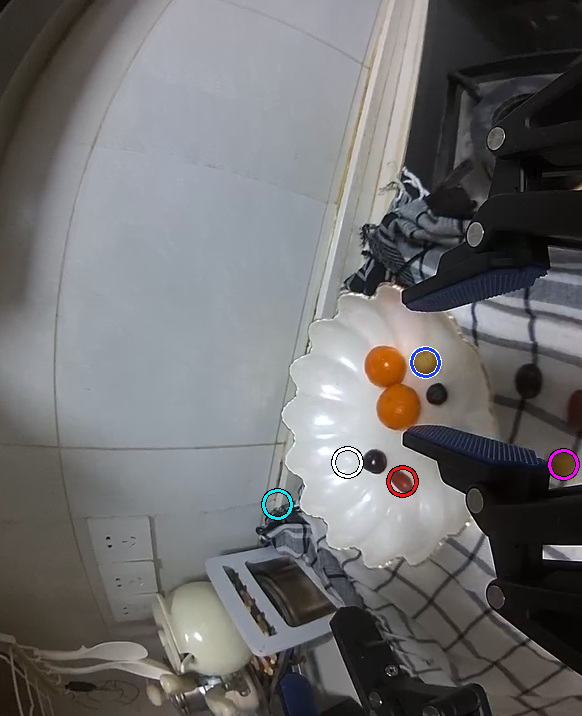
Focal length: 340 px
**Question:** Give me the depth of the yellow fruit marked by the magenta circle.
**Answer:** 19.2 centimetres.

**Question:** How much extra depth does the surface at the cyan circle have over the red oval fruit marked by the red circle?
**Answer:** 17.2 centimetres.

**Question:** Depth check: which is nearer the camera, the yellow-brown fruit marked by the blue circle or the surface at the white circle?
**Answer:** The yellow-brown fruit marked by the blue circle.

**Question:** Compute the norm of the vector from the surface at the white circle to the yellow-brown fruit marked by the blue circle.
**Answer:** 16.9 centimetres.

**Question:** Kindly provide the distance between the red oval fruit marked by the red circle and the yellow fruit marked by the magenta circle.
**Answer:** 17.3 centimetres.

